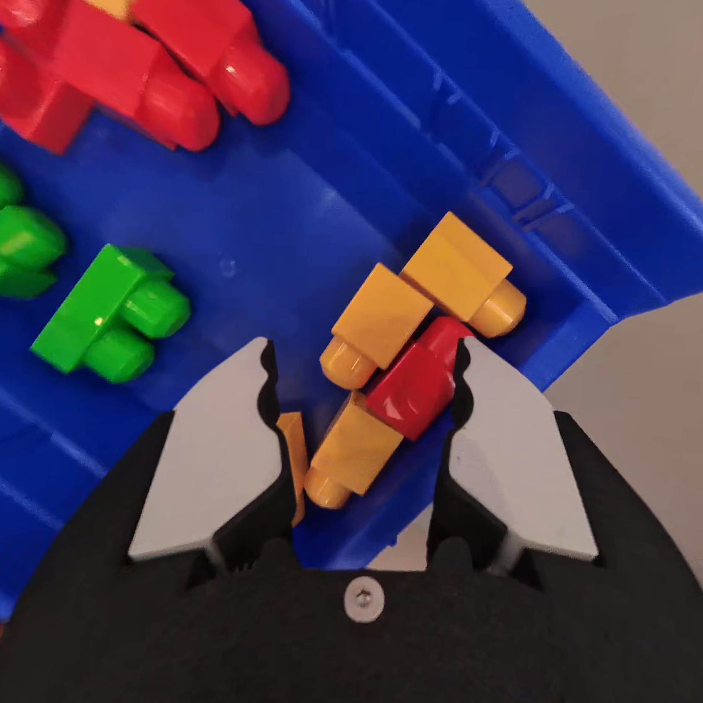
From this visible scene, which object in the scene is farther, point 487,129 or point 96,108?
point 96,108

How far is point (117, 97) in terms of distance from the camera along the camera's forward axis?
151mm

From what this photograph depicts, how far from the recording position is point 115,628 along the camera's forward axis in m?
0.050

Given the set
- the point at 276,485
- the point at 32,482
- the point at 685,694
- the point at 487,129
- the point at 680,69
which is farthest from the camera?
the point at 680,69

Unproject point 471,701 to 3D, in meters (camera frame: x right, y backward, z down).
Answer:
(0.014, -0.038, 0.041)

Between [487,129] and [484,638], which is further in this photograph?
[487,129]

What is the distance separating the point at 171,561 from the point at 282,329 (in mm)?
141

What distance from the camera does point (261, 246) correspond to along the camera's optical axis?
0.610 feet

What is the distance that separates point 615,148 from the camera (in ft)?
0.258

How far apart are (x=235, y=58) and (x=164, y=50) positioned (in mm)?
30

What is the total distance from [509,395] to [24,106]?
0.233 metres

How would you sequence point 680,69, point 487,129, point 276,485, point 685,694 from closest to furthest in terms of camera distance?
1. point 685,694
2. point 276,485
3. point 487,129
4. point 680,69

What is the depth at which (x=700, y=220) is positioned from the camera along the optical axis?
3.04 inches

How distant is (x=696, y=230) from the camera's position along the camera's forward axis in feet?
0.258

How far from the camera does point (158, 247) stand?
0.190m

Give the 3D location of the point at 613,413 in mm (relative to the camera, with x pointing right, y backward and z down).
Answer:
(150, -184, 36)

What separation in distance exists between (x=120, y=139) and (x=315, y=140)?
10.0cm

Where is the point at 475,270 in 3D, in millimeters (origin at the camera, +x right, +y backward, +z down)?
(55, -148, -35)

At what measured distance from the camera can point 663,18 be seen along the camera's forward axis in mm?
158

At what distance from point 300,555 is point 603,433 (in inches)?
7.16

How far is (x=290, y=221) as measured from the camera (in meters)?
0.183

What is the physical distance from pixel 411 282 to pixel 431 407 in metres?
0.059

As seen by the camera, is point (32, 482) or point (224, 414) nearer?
point (224, 414)
